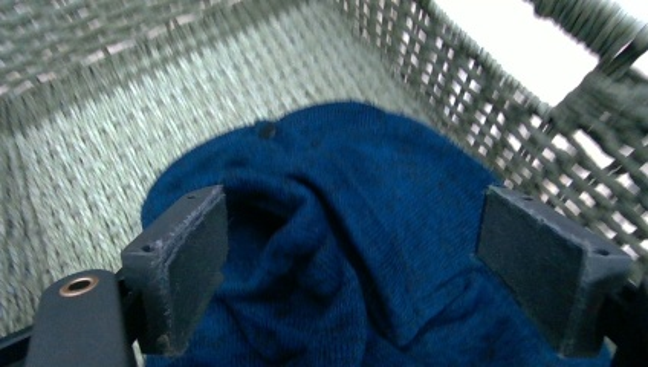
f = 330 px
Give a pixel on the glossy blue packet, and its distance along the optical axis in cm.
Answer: Not in frame.
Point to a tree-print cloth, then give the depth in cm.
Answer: Not in the image.
What's the depth to the side wall at [491, 100]? A rough figure will do.
Answer: Approximately 17 centimetres.
